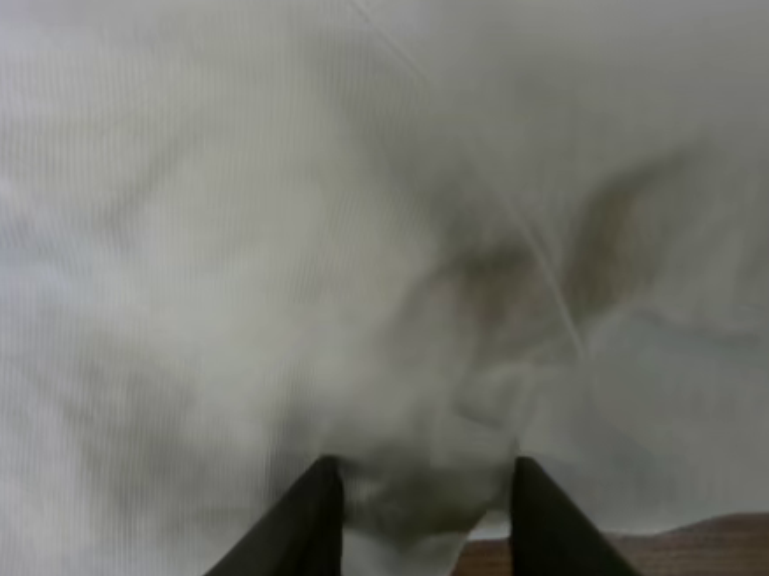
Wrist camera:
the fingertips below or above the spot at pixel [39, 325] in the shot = below
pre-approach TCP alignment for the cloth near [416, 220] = 0.1 cm to the left, 4.1 cm up
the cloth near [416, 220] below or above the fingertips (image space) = above
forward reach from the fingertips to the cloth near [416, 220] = 1.6 cm
